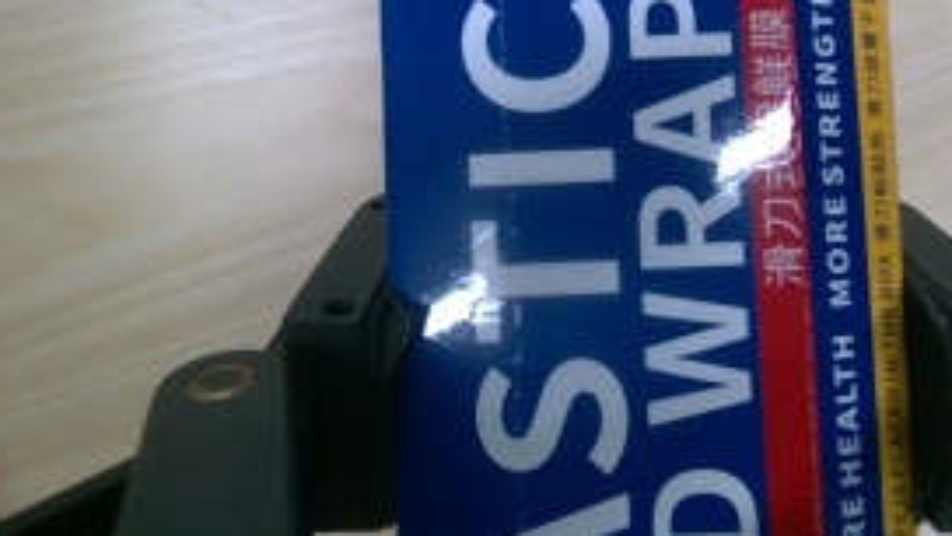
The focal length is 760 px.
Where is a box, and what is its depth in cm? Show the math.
Position in the image: (649, 260)
Edge pixels: (391, 199), (895, 182)
Span in the image = √((895 − 391)² + (199 − 182)²) = 504 px
Physical span ≈ 5.4 cm
Depth = focal length × physical span / span in the image = 760 × 5.4 / 504 = 8.1 cm
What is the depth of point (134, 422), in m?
0.18
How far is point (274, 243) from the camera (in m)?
0.18
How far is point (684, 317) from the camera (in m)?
0.08
